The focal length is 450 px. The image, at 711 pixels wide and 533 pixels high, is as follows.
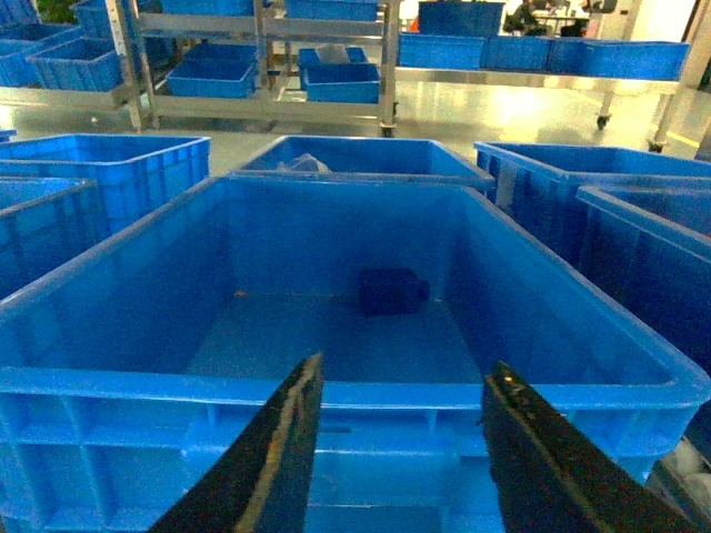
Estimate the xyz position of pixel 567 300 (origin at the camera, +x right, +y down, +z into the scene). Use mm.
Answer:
(126, 15, 282)

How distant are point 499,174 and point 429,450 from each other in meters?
0.770

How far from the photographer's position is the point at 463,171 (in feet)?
2.261

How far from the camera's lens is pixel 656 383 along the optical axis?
0.200m

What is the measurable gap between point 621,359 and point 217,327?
423mm

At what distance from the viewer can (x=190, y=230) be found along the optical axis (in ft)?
1.462

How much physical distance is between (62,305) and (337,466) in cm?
18.2

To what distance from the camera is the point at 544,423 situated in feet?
0.257

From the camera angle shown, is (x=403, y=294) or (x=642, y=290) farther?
(x=403, y=294)

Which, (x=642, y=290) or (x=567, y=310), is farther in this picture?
(x=642, y=290)

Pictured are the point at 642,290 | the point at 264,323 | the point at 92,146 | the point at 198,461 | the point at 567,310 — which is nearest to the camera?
the point at 198,461

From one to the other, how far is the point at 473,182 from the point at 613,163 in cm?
62.4

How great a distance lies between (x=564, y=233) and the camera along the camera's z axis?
23.83 inches

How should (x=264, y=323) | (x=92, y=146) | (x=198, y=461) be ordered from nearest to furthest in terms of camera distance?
1. (x=198, y=461)
2. (x=264, y=323)
3. (x=92, y=146)

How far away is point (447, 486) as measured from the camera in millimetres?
182

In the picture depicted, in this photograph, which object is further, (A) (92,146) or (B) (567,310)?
(A) (92,146)

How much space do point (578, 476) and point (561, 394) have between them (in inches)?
4.62

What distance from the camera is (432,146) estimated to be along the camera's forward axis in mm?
971

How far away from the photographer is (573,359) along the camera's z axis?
0.270 m

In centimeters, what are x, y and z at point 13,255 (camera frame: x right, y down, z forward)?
(-31.2, -1.8, 39.6)

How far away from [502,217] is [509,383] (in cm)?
35.5

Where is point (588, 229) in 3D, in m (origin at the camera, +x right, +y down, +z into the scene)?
(0.269, -0.057, 0.543)

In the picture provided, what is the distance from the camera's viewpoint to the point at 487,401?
9.6 centimetres
